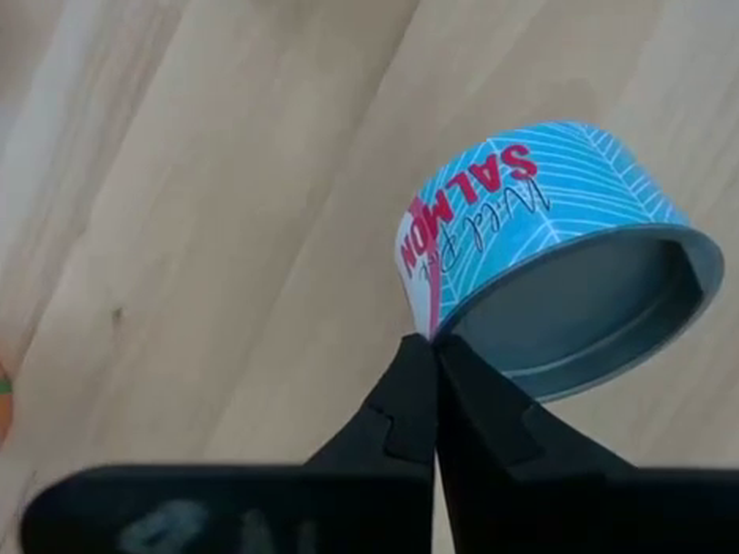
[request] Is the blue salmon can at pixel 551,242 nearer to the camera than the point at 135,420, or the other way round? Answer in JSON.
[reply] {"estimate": "blue salmon can at pixel 551,242"}
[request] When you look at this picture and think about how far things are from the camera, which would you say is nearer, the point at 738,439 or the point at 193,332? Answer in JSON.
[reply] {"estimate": "point at 738,439"}
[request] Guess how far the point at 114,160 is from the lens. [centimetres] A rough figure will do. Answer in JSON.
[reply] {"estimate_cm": 22}
